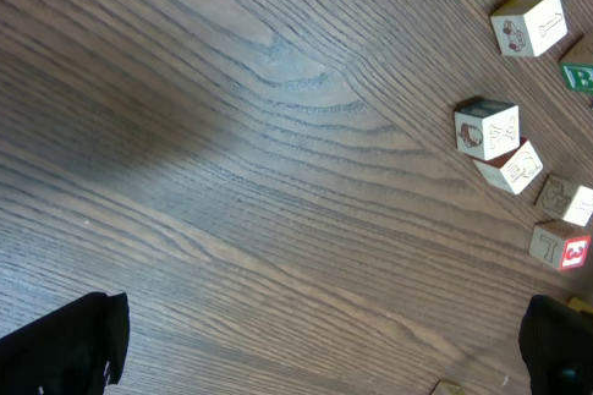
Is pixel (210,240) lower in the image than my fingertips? no
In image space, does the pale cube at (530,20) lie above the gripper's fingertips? yes
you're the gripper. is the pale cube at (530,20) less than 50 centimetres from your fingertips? yes
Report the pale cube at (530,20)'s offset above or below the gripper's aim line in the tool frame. up 5.1 centimetres
